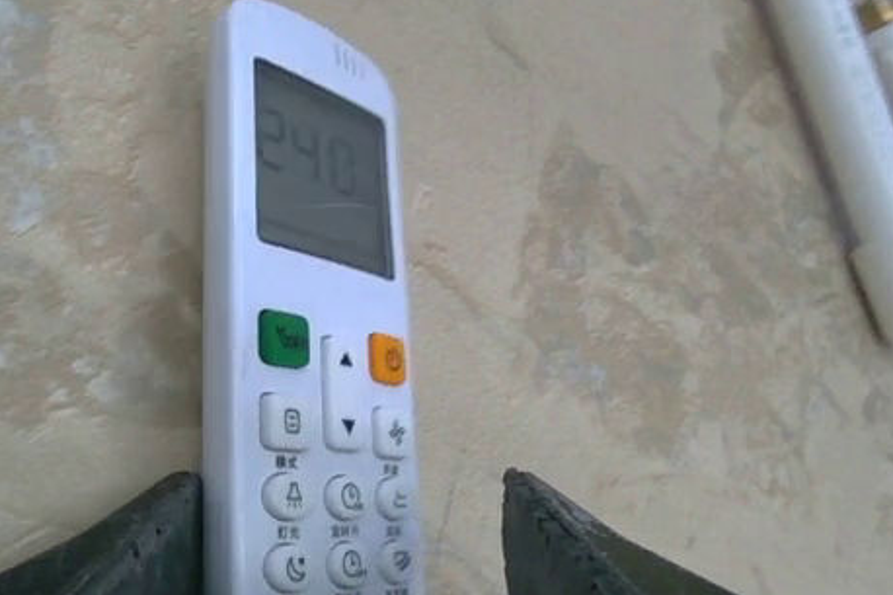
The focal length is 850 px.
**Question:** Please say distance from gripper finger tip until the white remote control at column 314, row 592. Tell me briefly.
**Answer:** Looks like 0.7 inches.

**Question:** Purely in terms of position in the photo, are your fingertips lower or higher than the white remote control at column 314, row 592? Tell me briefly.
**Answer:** The fingertips are higher in the photo.

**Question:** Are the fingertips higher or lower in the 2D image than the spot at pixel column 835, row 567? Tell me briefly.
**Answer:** The fingertips are higher in the 2D image.

